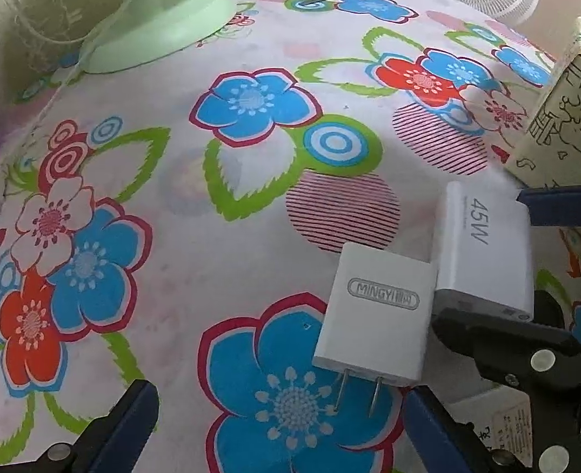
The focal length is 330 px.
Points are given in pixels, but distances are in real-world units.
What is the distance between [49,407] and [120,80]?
0.837ft

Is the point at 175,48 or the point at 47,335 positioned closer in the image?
the point at 47,335

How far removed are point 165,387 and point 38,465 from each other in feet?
0.239

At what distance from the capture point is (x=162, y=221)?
0.163 m

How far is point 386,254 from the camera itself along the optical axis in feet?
0.401

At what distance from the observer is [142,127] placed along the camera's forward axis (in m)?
0.202

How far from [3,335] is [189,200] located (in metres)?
0.140

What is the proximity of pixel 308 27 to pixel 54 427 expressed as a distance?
34.7 centimetres

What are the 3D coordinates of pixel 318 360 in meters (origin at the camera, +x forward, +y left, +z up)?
(0.108, -0.010, -0.042)

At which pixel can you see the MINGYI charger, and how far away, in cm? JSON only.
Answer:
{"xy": [375, 315], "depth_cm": 11.1}

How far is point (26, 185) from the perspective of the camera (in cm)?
19.0

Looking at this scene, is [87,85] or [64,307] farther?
[87,85]

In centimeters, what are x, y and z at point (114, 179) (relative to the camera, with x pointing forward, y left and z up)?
(18.1, 10.5, 3.8)

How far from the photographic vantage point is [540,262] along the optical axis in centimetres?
14.5

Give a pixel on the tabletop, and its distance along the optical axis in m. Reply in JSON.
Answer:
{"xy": [177, 261], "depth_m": 0.151}

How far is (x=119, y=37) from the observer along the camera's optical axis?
248 millimetres

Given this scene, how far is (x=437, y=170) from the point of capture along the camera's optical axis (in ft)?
0.570

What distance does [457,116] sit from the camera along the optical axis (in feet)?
0.651

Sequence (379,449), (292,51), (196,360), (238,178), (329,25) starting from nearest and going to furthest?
(379,449)
(196,360)
(238,178)
(292,51)
(329,25)
